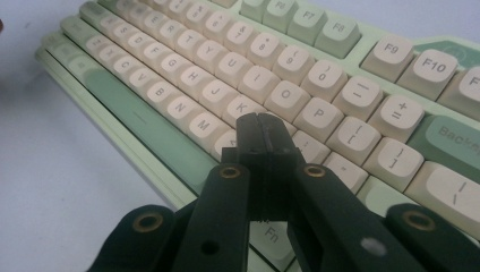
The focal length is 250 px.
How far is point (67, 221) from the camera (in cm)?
14.9
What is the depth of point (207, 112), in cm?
13.2
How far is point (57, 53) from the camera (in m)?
0.179
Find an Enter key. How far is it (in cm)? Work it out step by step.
Position in the image: (445, 139)
Endpoints: (443, 164), (461, 124)
Apparent size = sqrt((461 - 443)**2 + (164 - 124)**2) = 44 px
Physical size ~ 1.8 cm
Distance = focal length * physical size / apparent size = 250 * 1.8 / 44 = 10.2 cm
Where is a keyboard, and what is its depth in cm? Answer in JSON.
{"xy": [166, 66], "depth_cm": 14.9}
